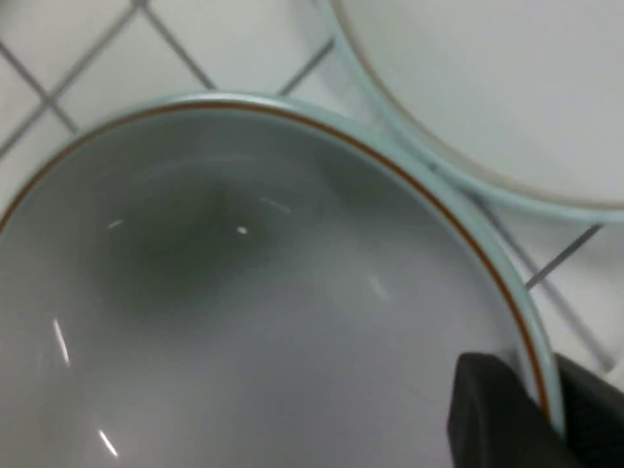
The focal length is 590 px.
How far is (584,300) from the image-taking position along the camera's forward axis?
0.191 metres

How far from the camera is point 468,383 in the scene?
99 mm

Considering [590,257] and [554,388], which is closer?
[554,388]

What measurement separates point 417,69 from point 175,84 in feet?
0.239

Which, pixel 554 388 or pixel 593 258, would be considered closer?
pixel 554 388

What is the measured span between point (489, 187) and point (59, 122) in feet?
0.430

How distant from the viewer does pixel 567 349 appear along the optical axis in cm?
19.2

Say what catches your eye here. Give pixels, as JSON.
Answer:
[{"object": "glossy pale blue-green bowl", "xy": [232, 292]}]

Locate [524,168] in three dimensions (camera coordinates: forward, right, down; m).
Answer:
(0.173, 0.061, -0.019)

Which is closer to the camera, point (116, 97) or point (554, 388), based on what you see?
point (554, 388)

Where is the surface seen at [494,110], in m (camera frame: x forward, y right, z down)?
(0.173, 0.053, -0.036)

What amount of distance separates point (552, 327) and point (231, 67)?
13.0 cm

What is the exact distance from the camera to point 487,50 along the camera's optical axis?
0.566 feet

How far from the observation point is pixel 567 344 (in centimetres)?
19.2

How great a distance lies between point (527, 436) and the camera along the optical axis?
0.275 feet

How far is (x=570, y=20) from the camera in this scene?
17.3 cm

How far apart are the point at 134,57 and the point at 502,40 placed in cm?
10.9

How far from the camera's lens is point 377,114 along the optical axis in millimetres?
181
